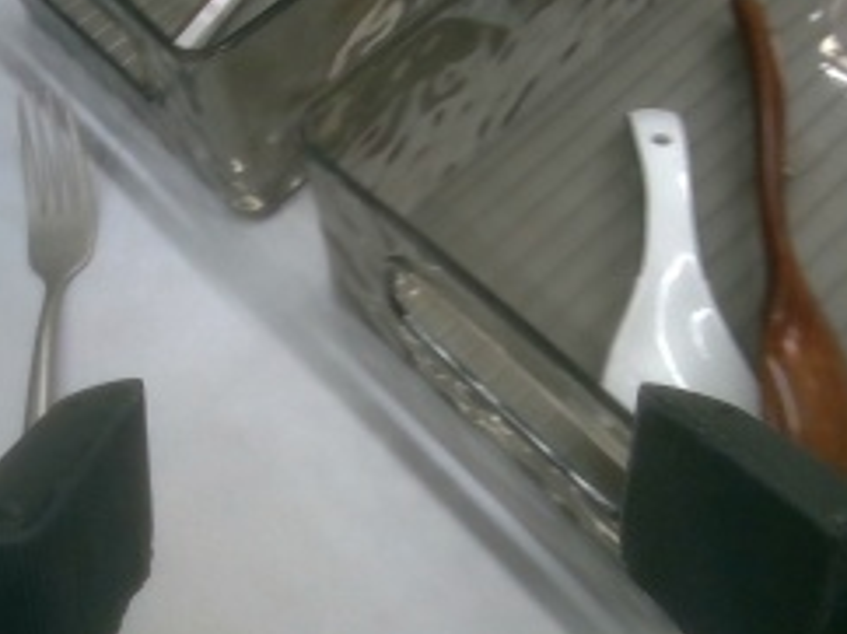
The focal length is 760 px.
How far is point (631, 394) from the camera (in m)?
0.205
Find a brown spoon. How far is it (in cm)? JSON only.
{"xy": [806, 376], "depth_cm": 19.2}
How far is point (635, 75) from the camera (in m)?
0.262
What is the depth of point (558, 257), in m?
0.241
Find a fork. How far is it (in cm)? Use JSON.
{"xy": [54, 155], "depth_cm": 27.7}
